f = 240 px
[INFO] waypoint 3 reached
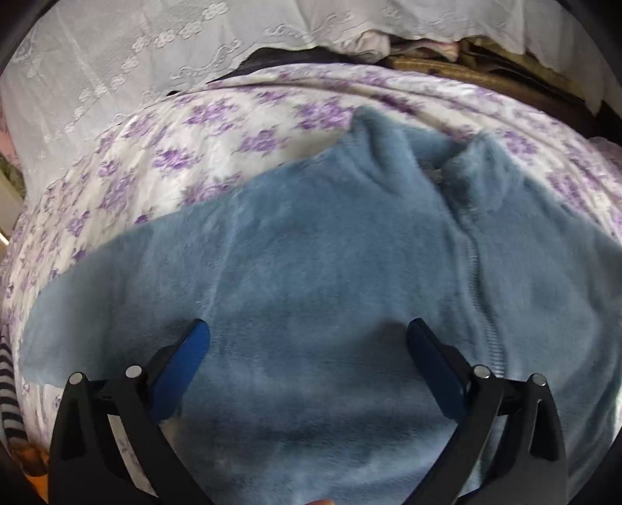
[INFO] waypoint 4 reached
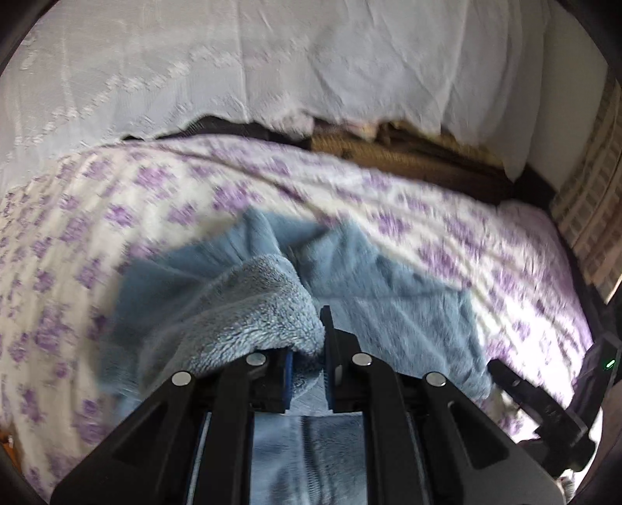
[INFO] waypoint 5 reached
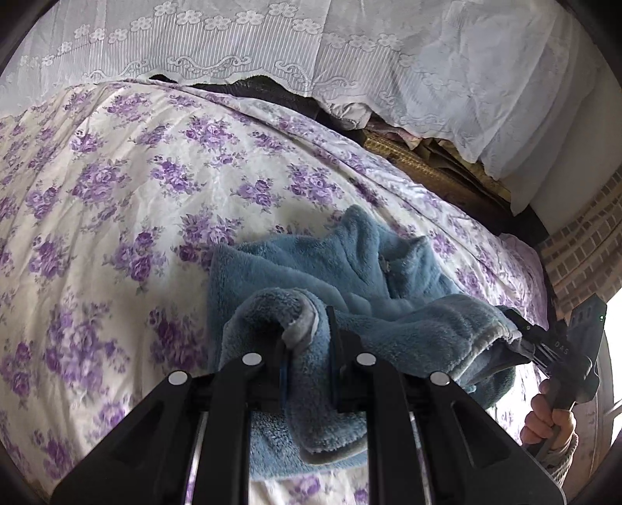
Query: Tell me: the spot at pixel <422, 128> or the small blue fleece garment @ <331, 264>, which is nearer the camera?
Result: the small blue fleece garment @ <331, 264>
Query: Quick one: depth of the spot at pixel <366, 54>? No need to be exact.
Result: approx. 33 cm
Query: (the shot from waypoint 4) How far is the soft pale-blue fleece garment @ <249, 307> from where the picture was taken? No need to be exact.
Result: approx. 9 cm
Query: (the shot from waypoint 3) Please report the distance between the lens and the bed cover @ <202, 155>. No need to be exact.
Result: approx. 22 cm
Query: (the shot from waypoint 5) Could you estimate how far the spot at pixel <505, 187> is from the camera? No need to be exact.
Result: approx. 57 cm
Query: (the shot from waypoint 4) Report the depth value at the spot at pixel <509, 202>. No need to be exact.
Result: approx. 50 cm
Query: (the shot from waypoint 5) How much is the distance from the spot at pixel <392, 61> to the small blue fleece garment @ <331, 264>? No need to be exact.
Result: approx. 44 cm
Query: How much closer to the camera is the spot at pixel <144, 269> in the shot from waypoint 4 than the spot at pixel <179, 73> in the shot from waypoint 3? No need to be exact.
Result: 16 cm
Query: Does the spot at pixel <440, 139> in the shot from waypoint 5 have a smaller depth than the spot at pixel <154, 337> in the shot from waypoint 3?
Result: nope
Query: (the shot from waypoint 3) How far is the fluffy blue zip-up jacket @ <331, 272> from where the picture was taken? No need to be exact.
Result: approx. 12 cm
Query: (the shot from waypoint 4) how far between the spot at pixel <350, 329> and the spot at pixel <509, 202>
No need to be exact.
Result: approx. 67 cm
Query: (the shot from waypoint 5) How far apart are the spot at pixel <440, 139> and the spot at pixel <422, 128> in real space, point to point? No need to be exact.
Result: approx. 7 cm
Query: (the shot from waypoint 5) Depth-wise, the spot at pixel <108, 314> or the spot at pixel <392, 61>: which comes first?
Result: the spot at pixel <108, 314>
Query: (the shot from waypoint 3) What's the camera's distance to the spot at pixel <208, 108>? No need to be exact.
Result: approx. 26 cm
